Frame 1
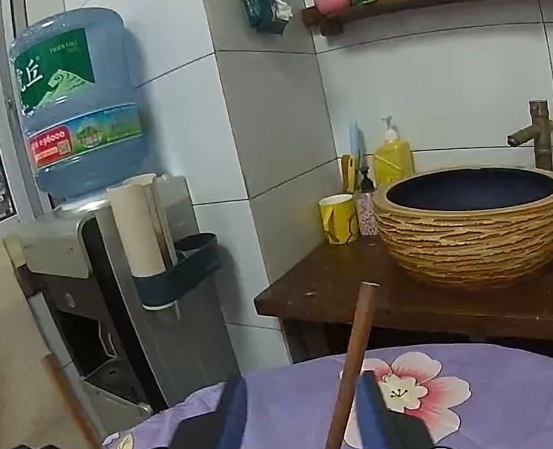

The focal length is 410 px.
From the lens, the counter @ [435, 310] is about 0.59 m away.
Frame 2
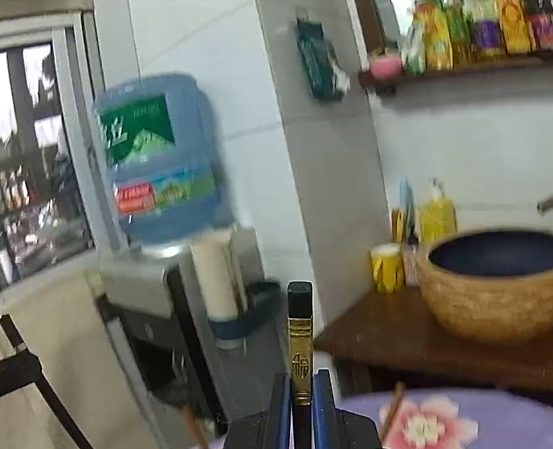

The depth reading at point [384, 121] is 1.14 m.
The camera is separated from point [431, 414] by 0.54 m.
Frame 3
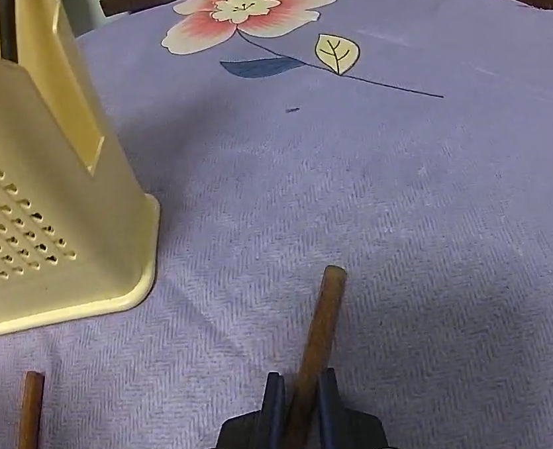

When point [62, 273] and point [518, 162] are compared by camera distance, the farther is point [518, 162].
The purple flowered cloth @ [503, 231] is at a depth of 0.14 m.
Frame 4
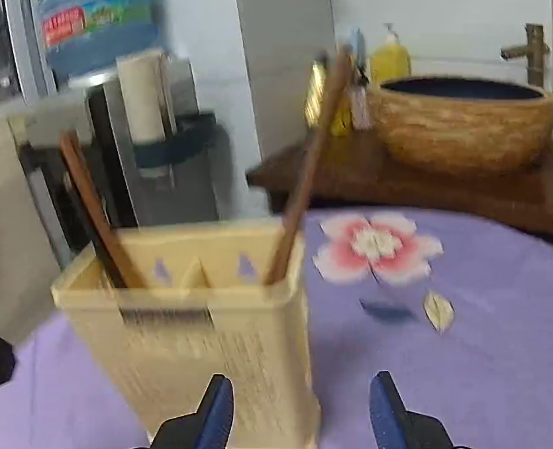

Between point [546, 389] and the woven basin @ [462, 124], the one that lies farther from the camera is the woven basin @ [462, 124].
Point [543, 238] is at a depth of 0.55 m.
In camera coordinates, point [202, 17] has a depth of 0.80 m.
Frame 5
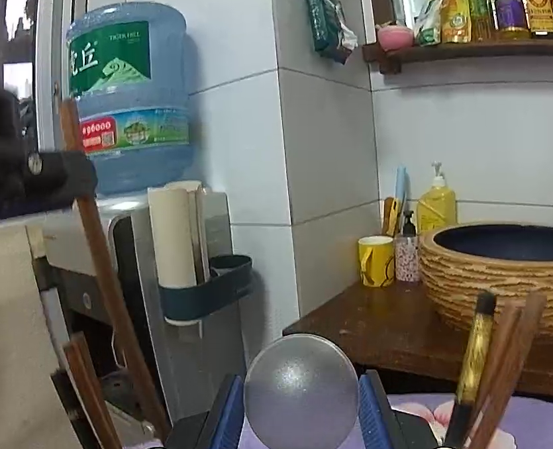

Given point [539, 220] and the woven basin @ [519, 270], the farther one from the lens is point [539, 220].
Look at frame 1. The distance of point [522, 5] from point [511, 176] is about 0.42 m.
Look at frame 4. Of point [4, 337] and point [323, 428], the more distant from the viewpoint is point [4, 337].
